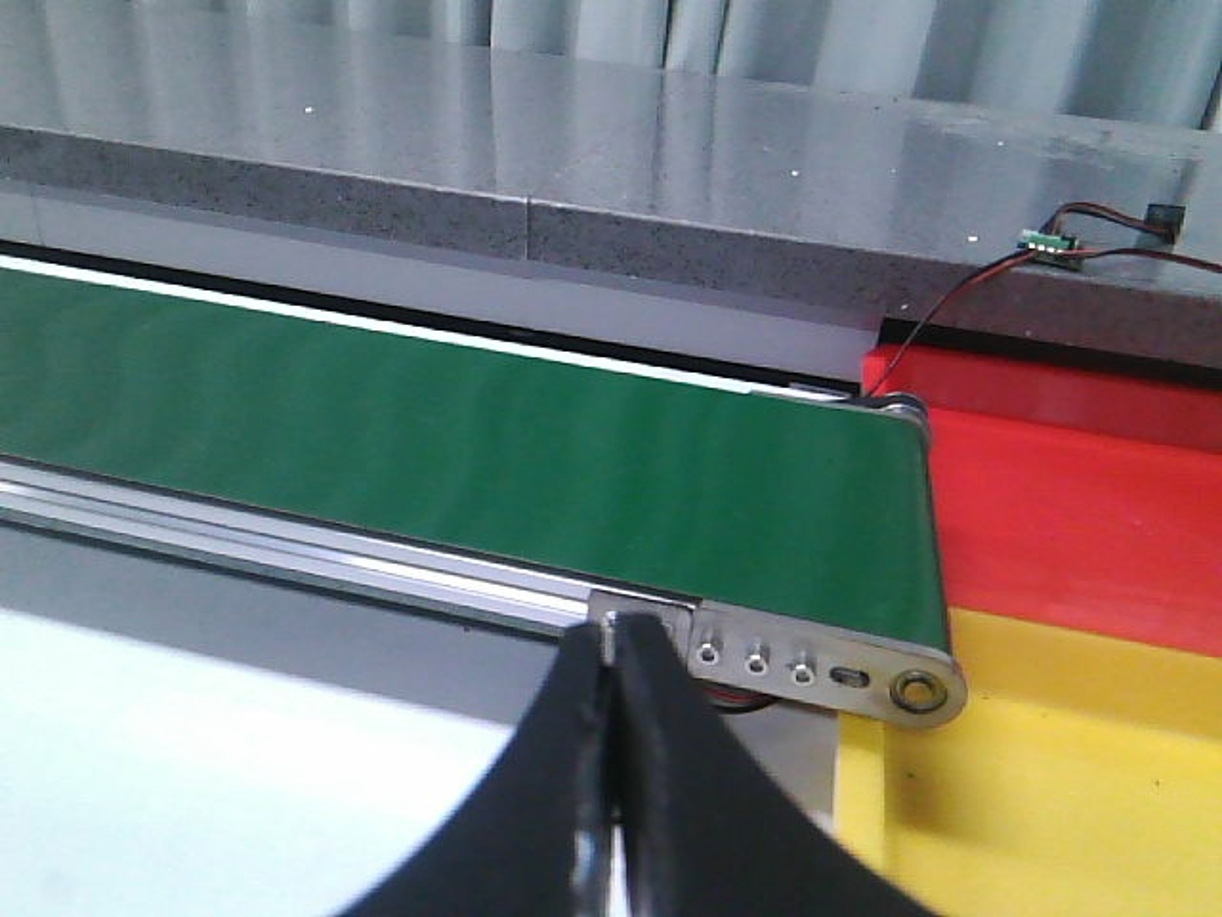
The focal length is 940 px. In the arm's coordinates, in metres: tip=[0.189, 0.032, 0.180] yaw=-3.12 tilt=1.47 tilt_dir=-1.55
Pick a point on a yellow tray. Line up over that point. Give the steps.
Yellow tray: at (1066, 797)
Spot straight below the gripper: below the image
Error right in the image ≈ 0.160 m
Error up in the image ≈ 0.144 m
Image right, in the arm's axes = (cos(yaw), sin(yaw)) = (cos(-3.12), sin(-3.12)) = (-1.000, -0.022)
Image up, in the arm's axes = (-sin(yaw), cos(yaw)) = (0.022, -1.000)
Move = error right × image right + error up × image up = 0.160 × (-1.000, -0.022) + 0.144 × (0.022, -1.000) = (-0.157, -0.148) m
Goal = tip + move = (0.189, 0.032) + (-0.157, -0.148) = (0.032, -0.116) m
Length of the move = √((-0.157)² + (-0.148)²) = 0.216 m
Lined up to begin with (within 0.02 m)? 0.216 ≥ 0.02, so no
